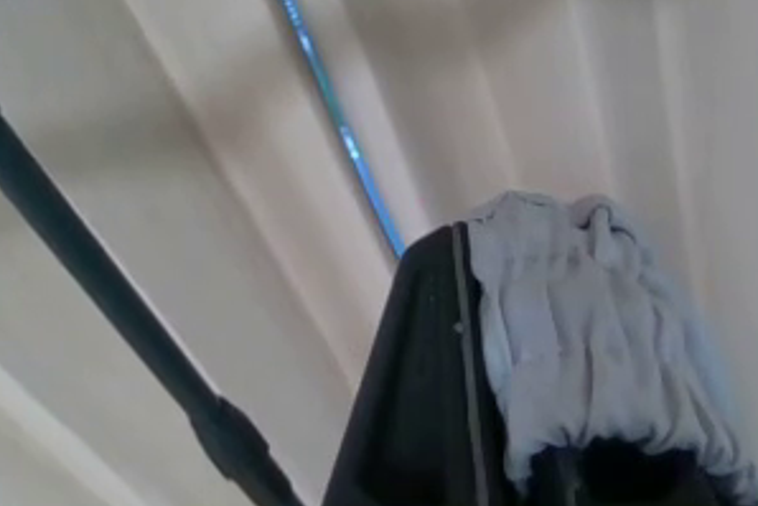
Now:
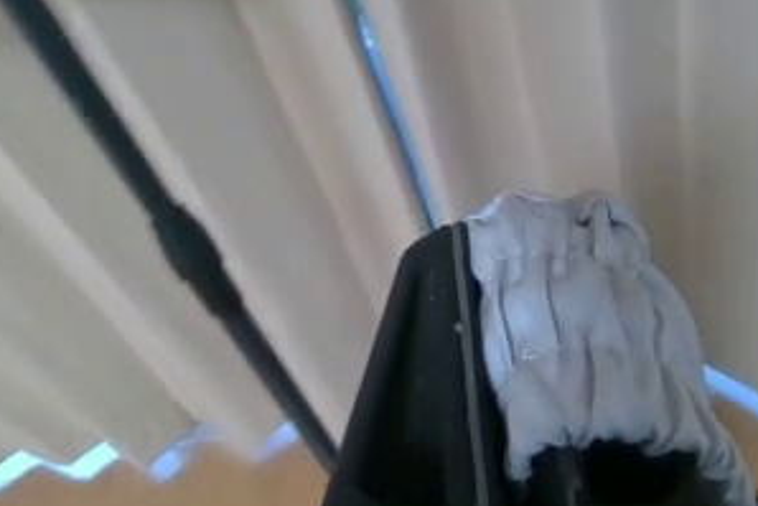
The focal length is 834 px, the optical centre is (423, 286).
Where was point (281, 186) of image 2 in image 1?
[283, 343]
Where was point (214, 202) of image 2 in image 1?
[217, 370]
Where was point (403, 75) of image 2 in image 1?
[407, 217]
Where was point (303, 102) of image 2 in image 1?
[302, 256]
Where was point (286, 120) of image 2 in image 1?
[283, 276]
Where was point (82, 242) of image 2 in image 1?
[77, 431]
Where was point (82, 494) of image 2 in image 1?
out of view
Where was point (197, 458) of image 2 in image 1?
out of view
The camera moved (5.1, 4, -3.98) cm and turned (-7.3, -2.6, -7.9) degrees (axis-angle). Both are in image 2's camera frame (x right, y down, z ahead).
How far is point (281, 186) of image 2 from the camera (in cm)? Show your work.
Same point in image 1: (283, 343)
Lens distortion: small
Without the rotation = (283, 343) rotated by (7.3, 2.6, 7.9) degrees = (322, 220)
Parallax in x = 322 - 281 = 41 px
Pixels from centre = 322 - 423 = -101 px
Depth = (focal length · move right - pixels from centre · move ahead) / parallax = (834 · 5.1 - (-101) · (-3.98)) / 41 = (4253.4 - 401.98) / 41 = 3851.42 / 41 = 93.9 cm
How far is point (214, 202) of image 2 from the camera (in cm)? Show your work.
Same point in image 1: (217, 370)
Lens distortion: small
Without the rotation = (217, 370) rotated by (7.3, 2.6, 7.9) degrees = (255, 237)
Parallax in x = 255 - 214 = 41 px
Pixels from centre = 255 - 423 = -168 px
Depth = (focal length · move right - pixels from centre · move ahead) / parallax = (834 · 5.1 - (-168) · (-3.98)) / 41 = (4253.4 - 668.64) / 41 = 3584.76 / 41 = 87.4 cm
